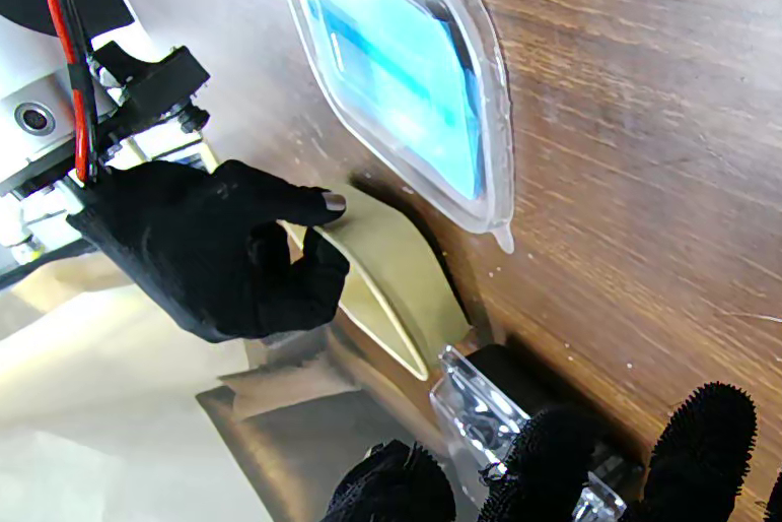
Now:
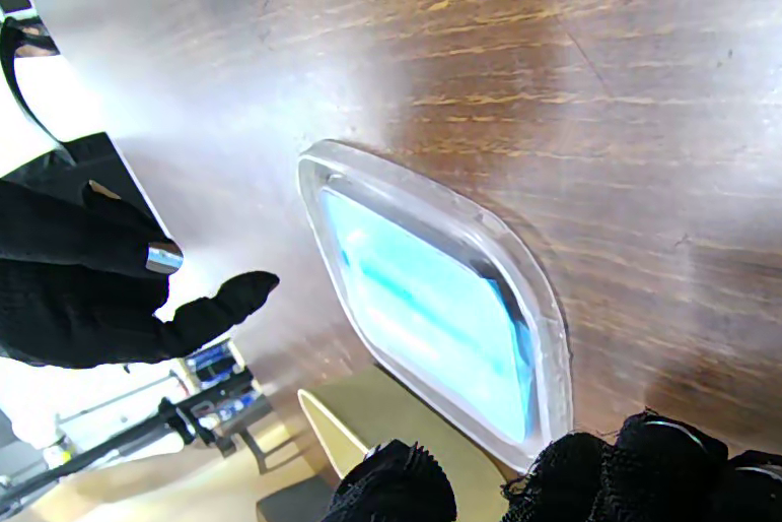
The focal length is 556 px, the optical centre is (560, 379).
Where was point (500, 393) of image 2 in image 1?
[453, 149]
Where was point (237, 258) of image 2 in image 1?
[203, 27]
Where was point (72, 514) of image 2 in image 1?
[54, 299]
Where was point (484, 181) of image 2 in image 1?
out of view
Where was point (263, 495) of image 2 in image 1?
hidden
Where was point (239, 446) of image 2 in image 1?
hidden
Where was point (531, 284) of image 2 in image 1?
[478, 26]
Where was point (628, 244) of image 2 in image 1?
out of view
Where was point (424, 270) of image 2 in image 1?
[386, 20]
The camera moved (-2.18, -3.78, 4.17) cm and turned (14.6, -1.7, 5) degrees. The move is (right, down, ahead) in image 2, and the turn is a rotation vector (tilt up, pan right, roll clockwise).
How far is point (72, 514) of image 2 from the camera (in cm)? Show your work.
Match in image 1: (54, 299)
Lens distortion: small
Corrected for the turn = (54, 299) rotated by (-14.6, 1.7, -5) degrees = (82, 484)
Parallax in y = 484 - 514 = -30 px
Pixels from centre = 484 - 379 = 105 px
Depth = (focal length * move down - pixels from centre * move ahead) / parallax = (556 * (-3.78) - 105 * 4.17) / (-30) = (-2101.68 - 437.85) / (-30) = -2539.53 / (-30) = 84.7 cm
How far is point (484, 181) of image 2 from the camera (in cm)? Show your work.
Match in image 1: out of view, so can't triangulate
Depth by eye ≈ 16.9 cm
